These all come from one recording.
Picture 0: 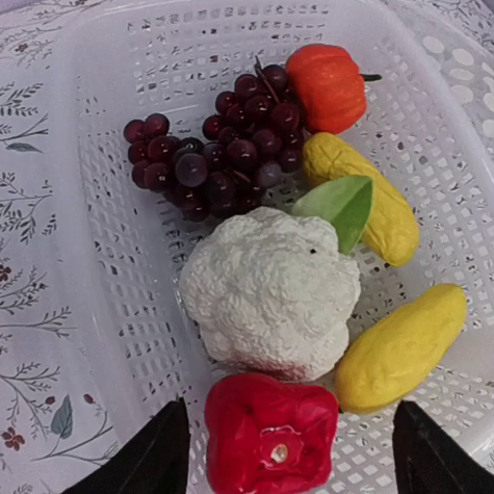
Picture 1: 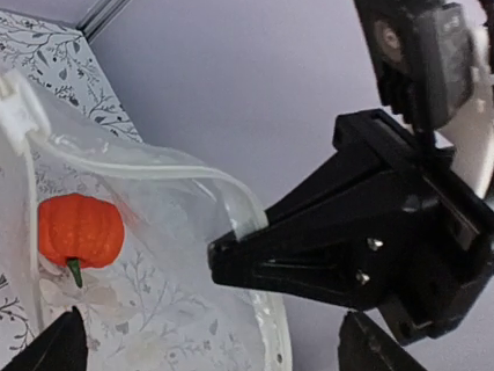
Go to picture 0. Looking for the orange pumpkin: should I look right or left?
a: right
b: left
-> a
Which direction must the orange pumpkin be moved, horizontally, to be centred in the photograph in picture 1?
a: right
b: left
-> a
